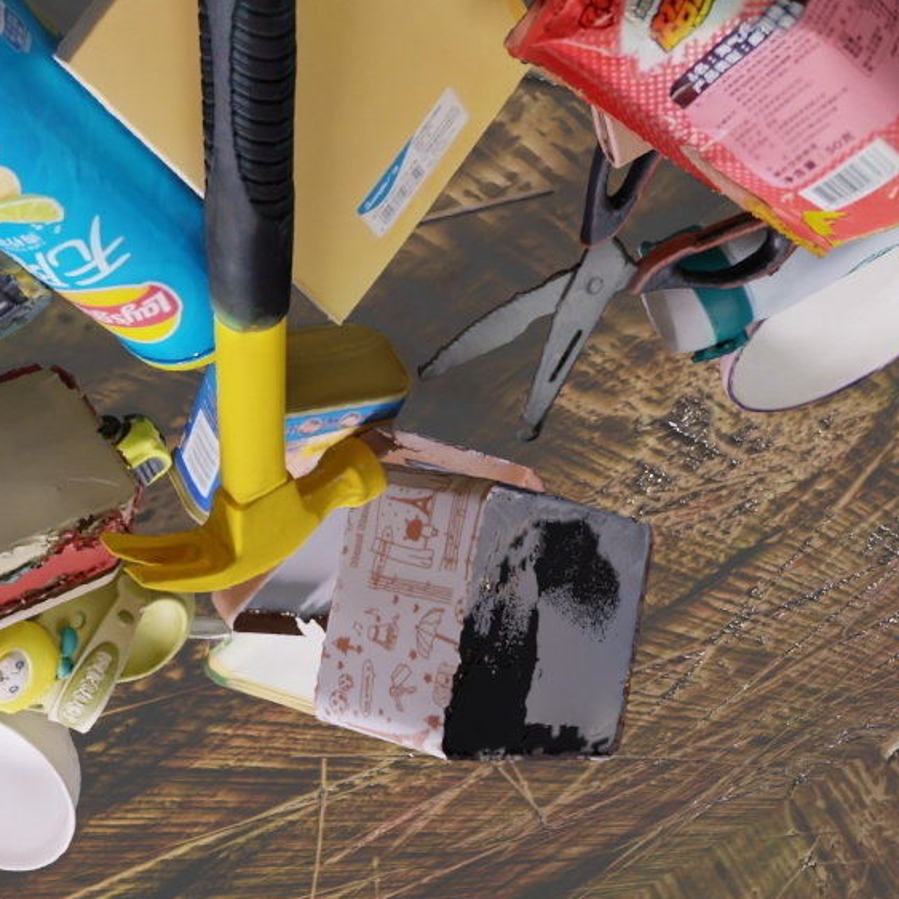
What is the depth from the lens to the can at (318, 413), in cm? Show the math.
Edges: (171, 478), (408, 370)
True size across the line of sight ≈ 12.6 cm
Apparent size = √((408 − 171)² + (478 − 370)²) = 260 px
Focal length ≈ 1470 px
Distance = focal length × true size ÷ apparent size = 1470 × 12.6 ÷ 260 = 71.2 cm
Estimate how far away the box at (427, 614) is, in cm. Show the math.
Edges: (213, 597), (620, 728)
True size across the line of sight ≈ 22.0 cm
Apparent size = √((620 − 213)² + (728 − 597)²) = 428 px
Distance = focal length × true size ÷ apparent size = 1470 × 22.0 ÷ 428 = 75.6 cm
